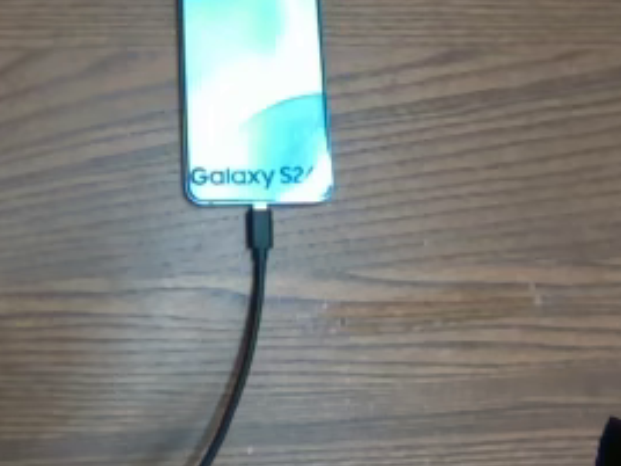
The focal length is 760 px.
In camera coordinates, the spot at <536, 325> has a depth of 417 mm.
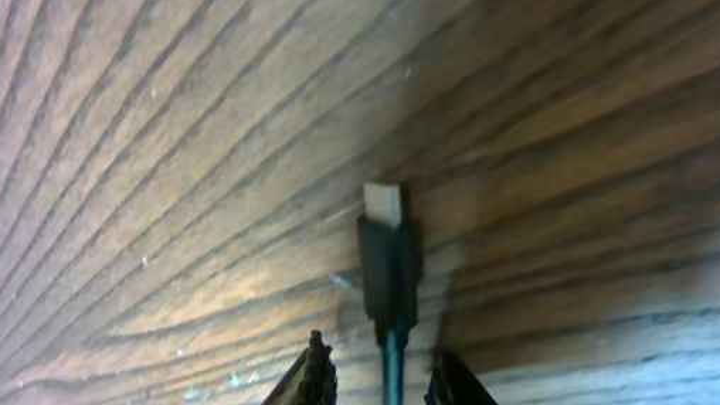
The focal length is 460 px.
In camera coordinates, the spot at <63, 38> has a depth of 107 mm.
